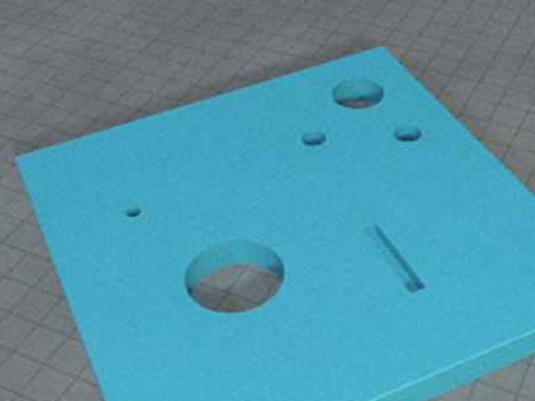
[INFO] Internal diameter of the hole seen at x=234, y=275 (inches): 1.2
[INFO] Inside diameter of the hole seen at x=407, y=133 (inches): 0.4
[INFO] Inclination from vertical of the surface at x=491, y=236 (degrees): 90
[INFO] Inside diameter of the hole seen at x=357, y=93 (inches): 0.8
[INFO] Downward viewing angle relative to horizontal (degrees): 42
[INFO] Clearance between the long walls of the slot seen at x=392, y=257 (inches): 0.2
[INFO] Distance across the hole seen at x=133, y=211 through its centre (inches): 0.2
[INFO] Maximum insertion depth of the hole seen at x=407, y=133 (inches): 0.3
